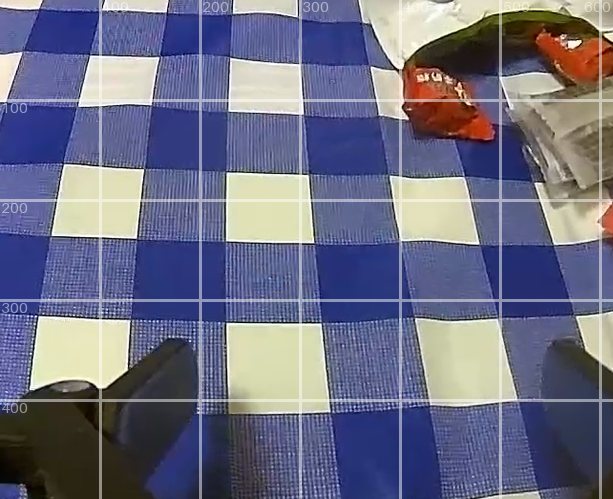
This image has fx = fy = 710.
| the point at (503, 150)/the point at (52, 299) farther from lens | the point at (503, 150) |
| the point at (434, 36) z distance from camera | 264 mm |
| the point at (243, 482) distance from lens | 179 mm |
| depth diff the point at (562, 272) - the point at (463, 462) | 40 mm |
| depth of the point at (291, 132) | 249 mm |
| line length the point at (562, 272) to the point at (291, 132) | 106 mm |
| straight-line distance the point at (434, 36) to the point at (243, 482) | 179 mm |
